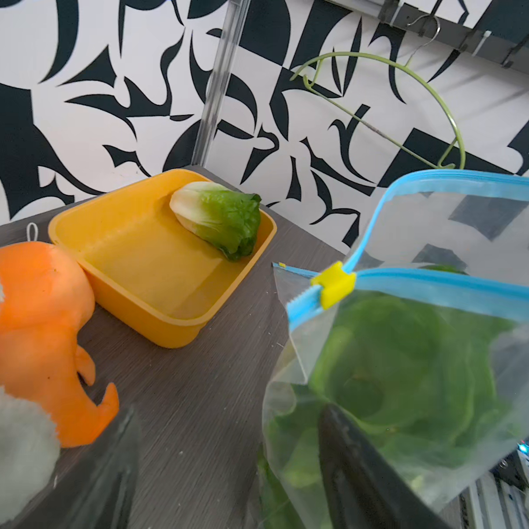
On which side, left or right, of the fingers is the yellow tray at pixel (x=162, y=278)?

Left, no doubt.

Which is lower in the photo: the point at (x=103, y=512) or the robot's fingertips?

In the photo, the point at (x=103, y=512) appears lower than the robot's fingertips.

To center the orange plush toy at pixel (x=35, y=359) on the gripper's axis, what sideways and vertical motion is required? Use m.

It's 0.163 meters to the left and 0.103 meters down.

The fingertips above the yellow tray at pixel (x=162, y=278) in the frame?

No.

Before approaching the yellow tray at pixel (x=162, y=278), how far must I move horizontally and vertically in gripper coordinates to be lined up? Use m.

In the end effector's frame, pointing the fingers straight at the yellow tray at pixel (x=162, y=278) calls for a shift of 0.098 meters to the left and 0.154 meters down.

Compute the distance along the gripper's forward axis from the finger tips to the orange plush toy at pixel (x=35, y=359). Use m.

0.127 meters in the pointing direction.

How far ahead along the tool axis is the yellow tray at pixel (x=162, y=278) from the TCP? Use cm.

Estimated 33.8 centimeters.

